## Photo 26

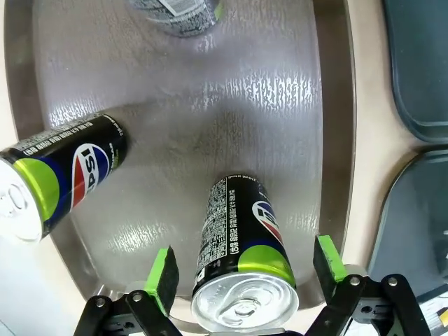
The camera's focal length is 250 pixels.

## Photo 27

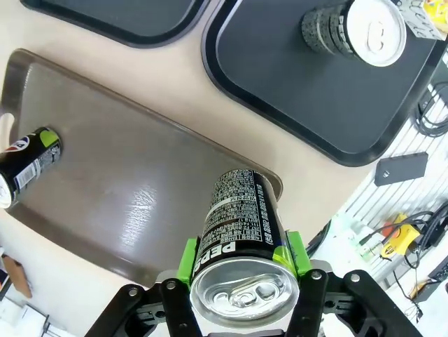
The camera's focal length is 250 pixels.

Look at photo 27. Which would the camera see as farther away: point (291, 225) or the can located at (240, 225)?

The more distant is point (291, 225).

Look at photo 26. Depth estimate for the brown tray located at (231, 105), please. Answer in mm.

I'd estimate 190mm.

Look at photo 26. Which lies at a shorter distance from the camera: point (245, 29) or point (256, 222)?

point (256, 222)

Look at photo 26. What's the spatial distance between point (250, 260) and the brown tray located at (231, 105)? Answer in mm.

122mm or so.

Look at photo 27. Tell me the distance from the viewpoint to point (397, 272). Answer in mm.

Roughly 587mm from the viewpoint.

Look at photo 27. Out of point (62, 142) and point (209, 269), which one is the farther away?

Point (62, 142), it's more distant.

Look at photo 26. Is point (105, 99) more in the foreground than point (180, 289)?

Yes

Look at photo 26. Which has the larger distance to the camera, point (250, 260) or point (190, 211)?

My answer is point (190, 211).

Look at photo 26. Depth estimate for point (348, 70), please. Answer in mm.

Point (348, 70) sits about 161mm away.

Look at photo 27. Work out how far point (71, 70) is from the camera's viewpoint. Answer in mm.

Estimated at 249mm.

